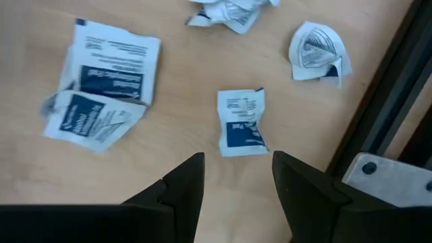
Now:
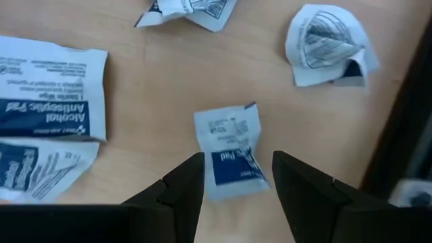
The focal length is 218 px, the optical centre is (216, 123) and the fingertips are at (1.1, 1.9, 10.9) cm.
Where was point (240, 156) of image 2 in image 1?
[247, 127]
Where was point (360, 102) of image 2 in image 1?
[336, 95]
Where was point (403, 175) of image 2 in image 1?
[360, 150]
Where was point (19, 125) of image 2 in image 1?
[95, 86]
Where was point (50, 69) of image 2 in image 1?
[120, 48]
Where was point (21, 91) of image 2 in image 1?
[100, 62]
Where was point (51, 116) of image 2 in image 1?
[117, 82]
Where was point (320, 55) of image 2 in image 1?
[312, 58]
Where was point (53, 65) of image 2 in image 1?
[123, 45]
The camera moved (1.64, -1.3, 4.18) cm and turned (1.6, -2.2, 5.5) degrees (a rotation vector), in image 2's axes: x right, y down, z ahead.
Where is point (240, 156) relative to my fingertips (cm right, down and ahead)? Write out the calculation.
Same point in image 1: (247, 127)
Lens distortion: small
With the camera's turn undone = (247, 127) rotated by (-1.6, 2.2, -5.5) degrees = (256, 130)
Shift in y = 130 − 156 = -26 px
Pixels from centre = 130 − 123 = 7 px
Depth = (focal length × move down − pixels from centre × move ahead) / shift = (218 × (-1.3) − 7 × 4.18) / (-26) = (-283.4 − 29.26) / (-26) = -312.66 / (-26) = 12.0 cm
Right of the camera = (x − centre x) × depth / focal length = (240 − 216) × 12.0 / 218 = 1.3 cm
Down from the camera = (y − centre y) × depth / focal length = (156 − 123) × 12.0 / 218 = 1.8 cm
Offset = (right, down, depth) − fingertips = (1.3, 1.8, 12.0) − (1.1, 1.9, 10.9) = (0.2, -0.1, 1.1) cm
If I closed now, would that point be between the fingertips? maybe
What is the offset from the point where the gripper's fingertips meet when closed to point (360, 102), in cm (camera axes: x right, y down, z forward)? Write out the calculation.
Same point in image 1: (336, 95)
Lens distortion: small
With the camera's turn undone = (336, 95) rotated by (-1.6, 2.2, -5.5) degrees = (344, 89)
Shift in x = 344 − 360 = -16 px
Pixels from centre = 344 − 216 = 128 px
Depth = (focal length × move right − pixels from centre × move ahead) / shift = (218 × 1.64 − 128 × 4.18) / (-16) = (357.52 − 535.04) / (-16) = -177.52 / (-16) = 11.1 cm
Right of the camera = (x − centre x) × depth / focal length = (360 − 216) × 11.1 / 218 = 7.3 cm
Down from the camera = (y − centre y) × depth / focal length = (102 − 123) × 11.1 / 218 = -1.1 cm
Offset = (right, down, depth) − fingertips = (7.3, -1.1, 11.1) − (1.1, 1.9, 10.9) = (6.2, -3.0, 0.2) cm
If I closed now, would that point be between the fingertips? no
